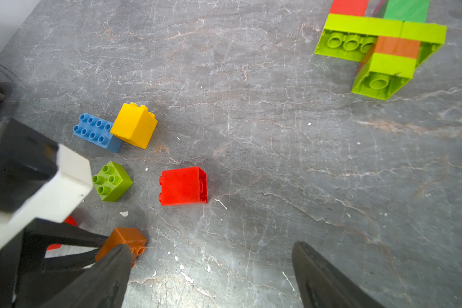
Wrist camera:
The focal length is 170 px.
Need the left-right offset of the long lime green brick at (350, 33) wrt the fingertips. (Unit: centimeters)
right: 14.5
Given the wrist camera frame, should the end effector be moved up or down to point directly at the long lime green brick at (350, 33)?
up
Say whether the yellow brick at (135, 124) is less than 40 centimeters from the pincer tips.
yes
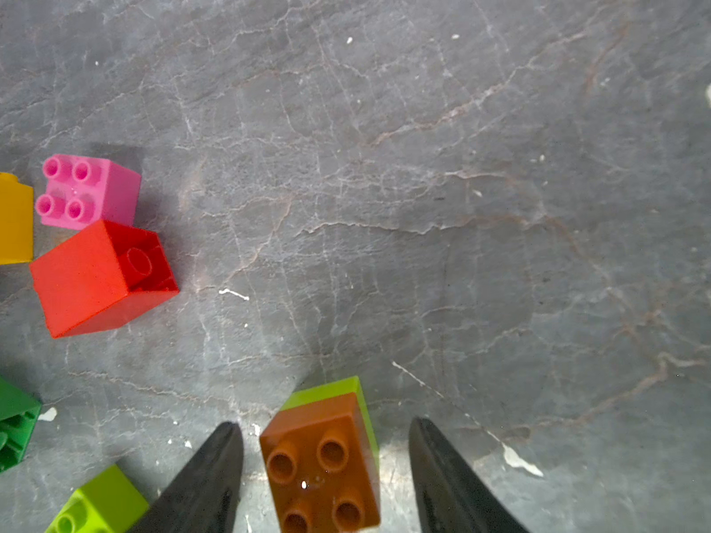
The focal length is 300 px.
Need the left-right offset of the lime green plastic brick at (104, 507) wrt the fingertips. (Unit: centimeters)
left: 9.6
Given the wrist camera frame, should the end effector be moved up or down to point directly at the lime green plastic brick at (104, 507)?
down
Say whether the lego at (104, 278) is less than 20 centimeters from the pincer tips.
yes
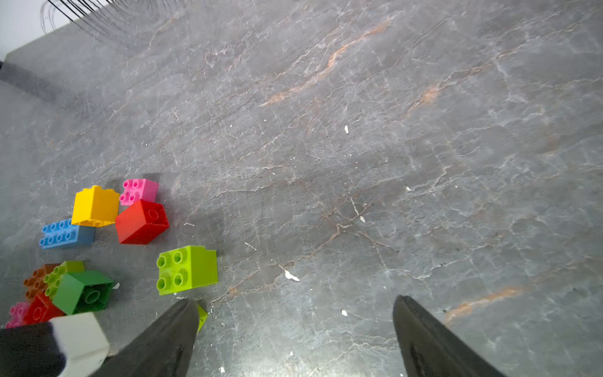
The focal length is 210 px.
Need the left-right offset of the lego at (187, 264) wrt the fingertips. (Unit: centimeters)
left: 8.9
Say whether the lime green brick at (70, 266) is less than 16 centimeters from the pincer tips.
no
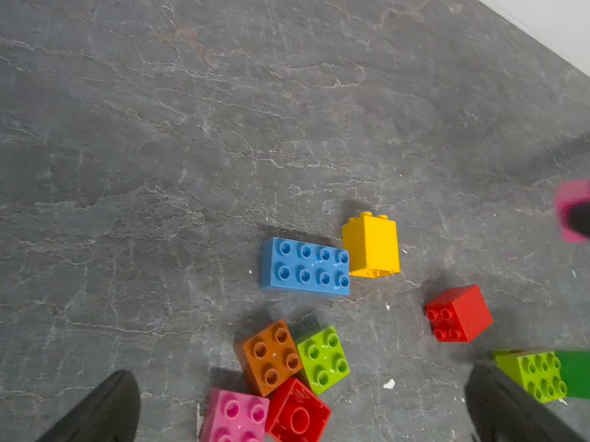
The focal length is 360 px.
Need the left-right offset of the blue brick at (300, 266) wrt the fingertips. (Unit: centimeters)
right: 0.1
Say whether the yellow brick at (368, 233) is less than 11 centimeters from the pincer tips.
no
